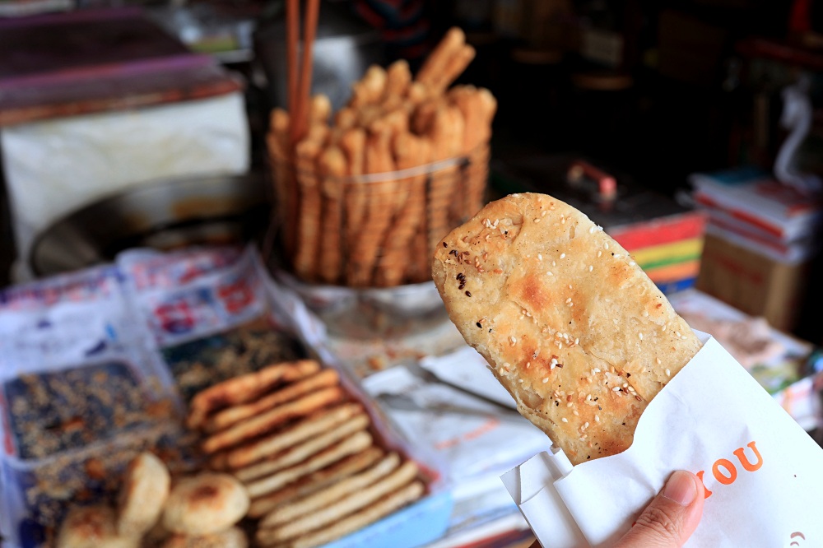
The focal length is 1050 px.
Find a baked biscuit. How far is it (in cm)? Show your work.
Pixel: (205, 504)
Edges: (163, 516), (247, 493)
Size in pixels = sqrt((247 - 163)**2 + (516 - 493)**2) = 87 px
Real size ~ 8.4 cm
Depth = focal length * real size / size in pixels = 1050 * 8.4 / 87 = 101.4 cm
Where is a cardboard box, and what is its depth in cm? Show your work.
Pixel: (753, 282)
Edges: (703, 257), (800, 305)
Size in pixels = sqrt((800 - 703)**2 + (305 - 257)**2) = 108 px
Real size ~ 22.6 cm
Depth = focal length * real size / size in pixels = 1050 * 22.6 / 108 = 219.7 cm
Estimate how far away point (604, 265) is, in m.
0.861
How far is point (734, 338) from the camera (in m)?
1.303
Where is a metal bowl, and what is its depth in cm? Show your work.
Pixel: (154, 221)
Edges: (32, 248), (266, 197)
Size in pixels = sqrt((266 - 32)**2 + (248 - 197)**2) = 239 px
Real size ~ 34.4 cm
Depth = focal length * real size / size in pixels = 1050 * 34.4 / 239 = 151.1 cm
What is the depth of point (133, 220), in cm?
150.4
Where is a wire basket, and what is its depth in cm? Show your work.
Pixel: (374, 220)
Edges: (280, 238), (484, 197)
Size in pixels = sqrt((484 - 280)**2 + (238 - 197)**2) = 208 px
Real size ~ 24.6 cm
Depth = focal length * real size / size in pixels = 1050 * 24.6 / 208 = 124.2 cm
